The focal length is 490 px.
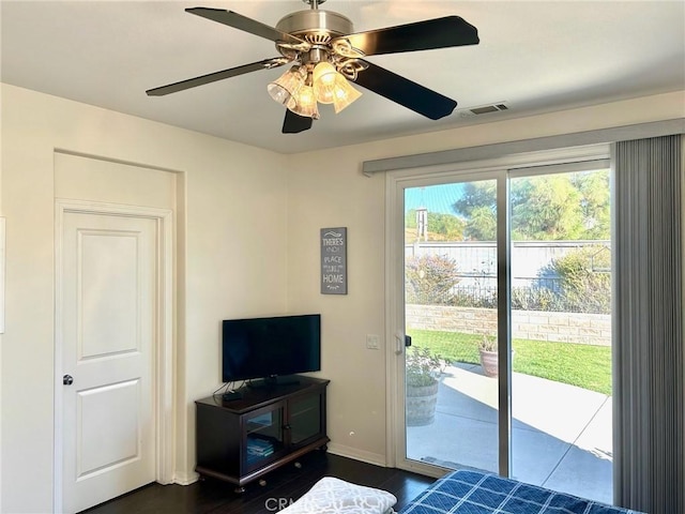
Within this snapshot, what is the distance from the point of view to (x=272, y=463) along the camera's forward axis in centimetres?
359

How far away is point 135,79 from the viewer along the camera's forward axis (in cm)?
260

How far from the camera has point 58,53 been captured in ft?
7.39

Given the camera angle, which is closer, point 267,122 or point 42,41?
point 42,41

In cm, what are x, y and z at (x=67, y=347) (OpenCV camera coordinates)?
(-173, 57, 310)

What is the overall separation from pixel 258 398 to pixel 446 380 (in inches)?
55.5

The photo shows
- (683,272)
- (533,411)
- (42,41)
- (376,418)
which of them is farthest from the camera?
(376,418)

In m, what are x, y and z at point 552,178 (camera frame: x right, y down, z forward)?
(1.39, -0.52, 3.24)

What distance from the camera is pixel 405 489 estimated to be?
11.4ft

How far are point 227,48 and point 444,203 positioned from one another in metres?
2.03

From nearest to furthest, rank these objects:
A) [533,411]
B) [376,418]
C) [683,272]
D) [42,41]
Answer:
[42,41]
[683,272]
[533,411]
[376,418]

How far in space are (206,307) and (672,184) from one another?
10.4ft

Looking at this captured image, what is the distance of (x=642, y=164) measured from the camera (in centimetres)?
285

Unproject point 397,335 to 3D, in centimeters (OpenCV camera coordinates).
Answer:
(43, 62, 385)

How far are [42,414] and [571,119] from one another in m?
3.66

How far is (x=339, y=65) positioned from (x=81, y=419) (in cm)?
281

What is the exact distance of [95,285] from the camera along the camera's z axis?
3.25 metres

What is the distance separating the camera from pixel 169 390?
3.60 metres

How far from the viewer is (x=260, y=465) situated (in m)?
3.51

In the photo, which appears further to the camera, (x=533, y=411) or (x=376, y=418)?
(x=376, y=418)

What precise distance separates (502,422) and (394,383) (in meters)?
0.85

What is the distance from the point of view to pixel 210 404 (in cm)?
354

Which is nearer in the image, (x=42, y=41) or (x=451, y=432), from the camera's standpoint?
(x=42, y=41)
